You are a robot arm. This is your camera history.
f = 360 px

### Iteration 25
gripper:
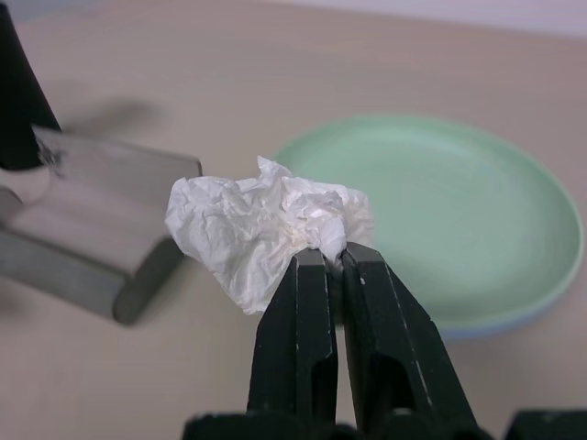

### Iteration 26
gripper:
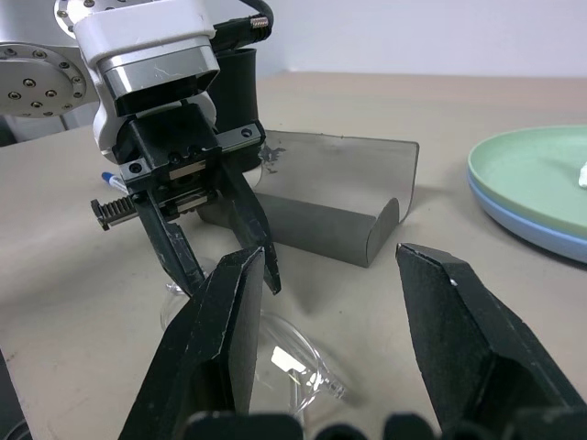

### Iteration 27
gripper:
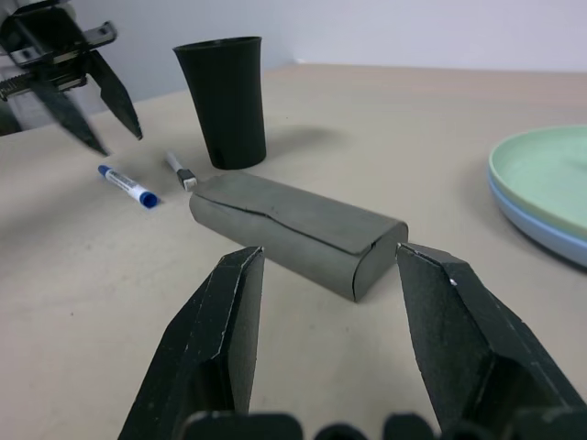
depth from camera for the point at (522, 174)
25.7 cm
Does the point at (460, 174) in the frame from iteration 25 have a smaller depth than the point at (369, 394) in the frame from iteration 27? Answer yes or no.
No
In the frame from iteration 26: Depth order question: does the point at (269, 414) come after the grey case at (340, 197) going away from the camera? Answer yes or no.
No
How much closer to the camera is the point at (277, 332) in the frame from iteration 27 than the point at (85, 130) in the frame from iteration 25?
17.8 cm
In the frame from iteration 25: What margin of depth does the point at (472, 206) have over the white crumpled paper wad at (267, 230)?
13.8 cm
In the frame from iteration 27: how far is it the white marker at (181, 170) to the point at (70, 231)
11.0 cm
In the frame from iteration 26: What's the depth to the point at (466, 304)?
6.8 cm
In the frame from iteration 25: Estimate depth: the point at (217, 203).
11.2 cm
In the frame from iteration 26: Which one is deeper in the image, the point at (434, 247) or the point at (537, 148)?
The point at (537, 148)
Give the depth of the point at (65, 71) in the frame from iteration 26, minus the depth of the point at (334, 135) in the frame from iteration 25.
-10.2 cm
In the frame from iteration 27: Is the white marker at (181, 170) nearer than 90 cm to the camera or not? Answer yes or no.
Yes
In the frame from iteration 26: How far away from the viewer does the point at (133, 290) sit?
23.8 cm
